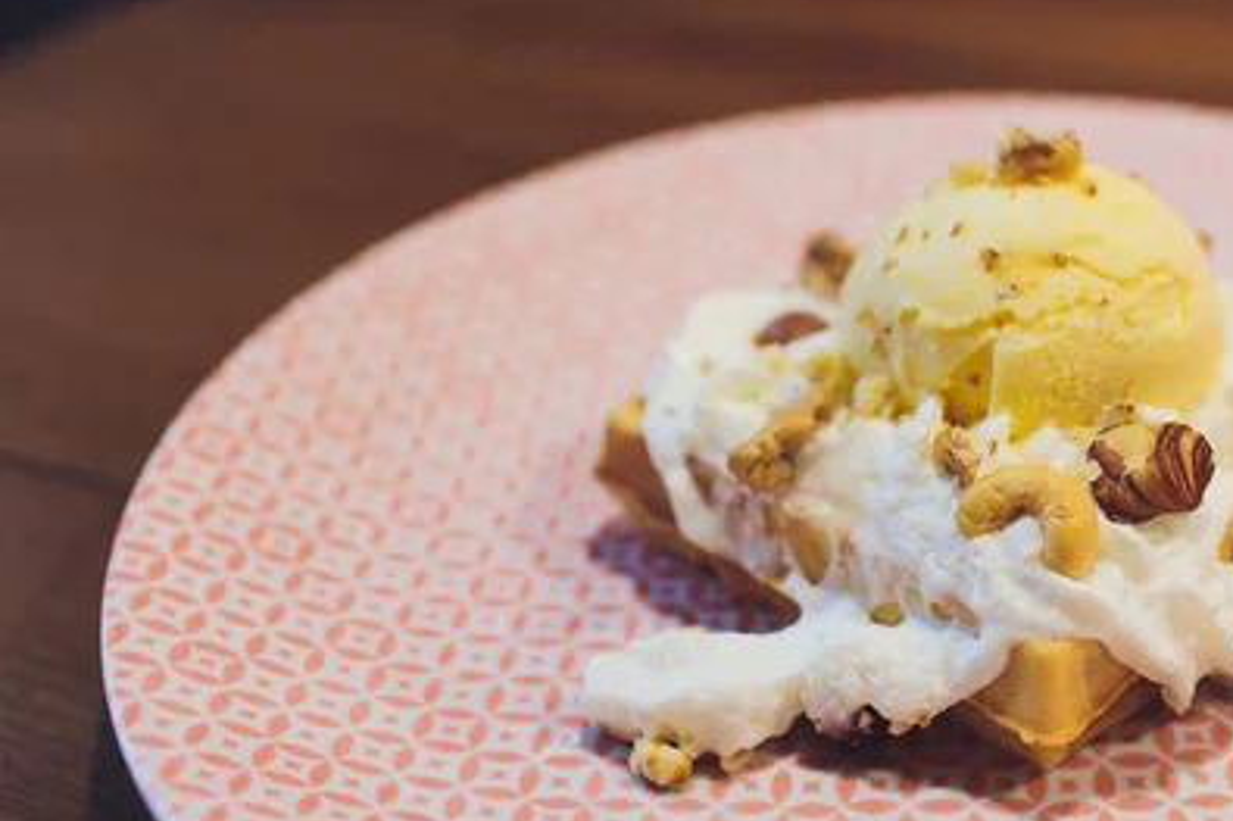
Report the depth value at the whipped cream at <934, 560>. (Unit: centimeters) Reply in plain English.
The depth is 36.5cm.

I want to know how far the waffle at <1090, 672> is from the camera. (Unit: centimeters) Reply in plain English.
Somewhere near 35.8cm.

Please estimate how far the dessert on plate at <997, 482> lies from the waffle at <1090, 672>. (Unit: centimeters) Reply in plain English.
3.0cm

Say the depth of pixel <544, 638>. (Unit: centimeters) Reply in plain English.
Estimated at 38.7cm.

I want to know how far the ice cream scoop is from the camera. (Unit: centimeters) Reply in plain English.
Roughly 39.1cm.

which is nearer, the dessert on plate or pixel <110, 441>
Reply in plain English.
The dessert on plate.

What depth would a depth sensor at the camera report for pixel <357, 678>? (Unit: centimeters) Reply in plain English.
It's roughly 37.1cm from the lens.

depth from camera for pixel <1059, 298>
(Unit: centimeters) Reply in plain English.
39.0cm.

